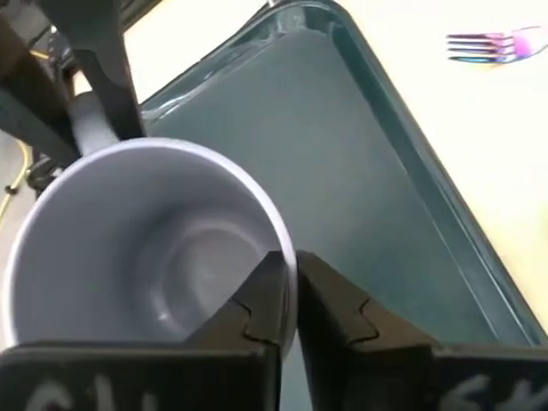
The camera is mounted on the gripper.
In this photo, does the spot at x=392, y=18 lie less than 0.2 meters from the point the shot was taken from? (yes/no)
No.
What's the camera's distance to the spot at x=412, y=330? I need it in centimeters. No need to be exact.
That's 7 centimeters.
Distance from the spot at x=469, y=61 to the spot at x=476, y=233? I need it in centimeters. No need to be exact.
13 centimeters or so.
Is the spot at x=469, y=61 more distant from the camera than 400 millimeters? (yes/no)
No.
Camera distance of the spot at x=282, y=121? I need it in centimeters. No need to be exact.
Roughly 35 centimeters.
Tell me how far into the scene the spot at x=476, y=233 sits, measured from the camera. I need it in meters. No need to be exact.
0.25 meters.
